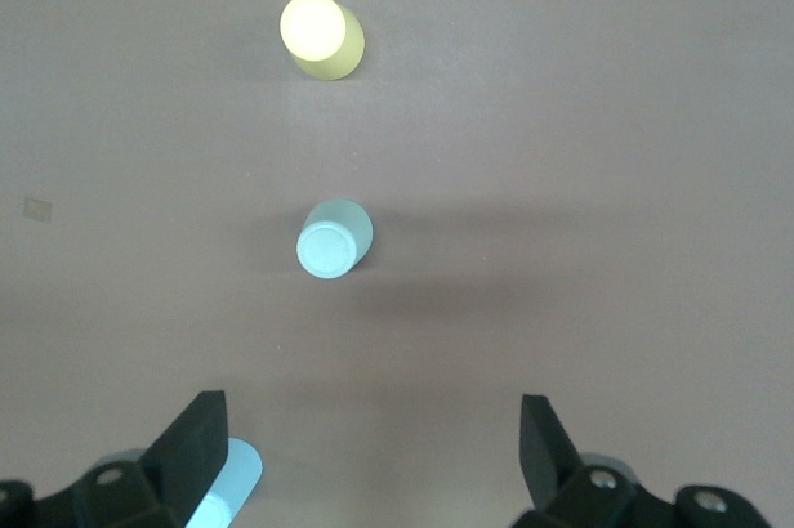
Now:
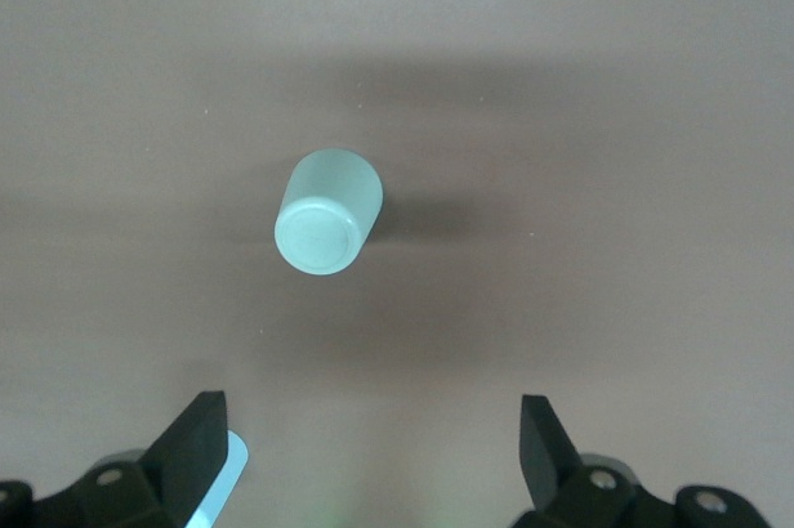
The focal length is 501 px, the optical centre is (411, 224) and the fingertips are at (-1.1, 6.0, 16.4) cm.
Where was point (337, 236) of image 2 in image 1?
[341, 247]
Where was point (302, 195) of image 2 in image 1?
[316, 220]
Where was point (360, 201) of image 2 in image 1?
[357, 229]
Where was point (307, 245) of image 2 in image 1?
[319, 254]
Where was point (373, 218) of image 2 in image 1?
[366, 245]
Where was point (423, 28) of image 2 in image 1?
[398, 116]
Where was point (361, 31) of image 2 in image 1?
[356, 118]
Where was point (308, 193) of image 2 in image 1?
[321, 219]
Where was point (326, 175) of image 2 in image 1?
[334, 210]
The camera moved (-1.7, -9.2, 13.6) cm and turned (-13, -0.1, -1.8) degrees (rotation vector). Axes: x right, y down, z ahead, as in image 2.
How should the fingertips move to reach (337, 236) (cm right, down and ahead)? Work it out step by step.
Match in image 1: (341, 247)
Lens distortion: small
Without the rotation = (341, 247) rotated by (13, 0.1, 1.8) degrees = (342, 130)
Parallax in y = 130 - 236 = -106 px
Pixels from centre = 130 - 224 = -94 px
Depth = (focal length * move down - pixels from centre * move ahead) / parallax = (501 * (-9.2) - (-94) * 13.6) / (-106) = (-4609.2 - (-1278.4)) / (-106) = -3330.8 / (-106) = 31.4 cm
Right of the camera = (x - centre x) * depth / focal length = (337 - 411) * 31.4 / 501 = -4.6 cm
Down from the camera = (y - centre y) * depth / focal length = (236 - 224) * 31.4 / 501 = 0.8 cm
Offset = (right, down, depth) - fingertips = (-4.6, 0.8, 31.4) - (-1.1, 6.0, 16.4) = (-3.5, -5.2, 15.0) cm
If I closed now, would that point be between the fingertips? no
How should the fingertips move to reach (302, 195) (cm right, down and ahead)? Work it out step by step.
Match in image 1: (316, 220)
Lens distortion: small
Without the rotation = (316, 220) rotated by (13, 0.1, 1.8) degrees = (316, 101)
Parallax in y = 101 - 195 = -94 px
Pixels from centre = 101 - 224 = -123 px
Depth = (focal length * move down - pixels from centre * move ahead) / parallax = (501 * (-9.2) - (-123) * 13.6) / (-94) = (-4609.2 - (-1672.8)) / (-94) = -2936.4 / (-94) = 31.2 cm
Right of the camera = (x - centre x) * depth / focal length = (302 - 411) * 31.2 / 501 = -6.8 cm
Down from the camera = (y - centre y) * depth / focal length = (195 - 224) * 31.2 / 501 = -1.8 cm
Offset = (right, down, depth) - fingertips = (-6.8, -1.8, 31.2) - (-1.1, 6.0, 16.4) = (-5.7, -7.8, 14.8) cm
If I closed now, would that point be between the fingertips? no
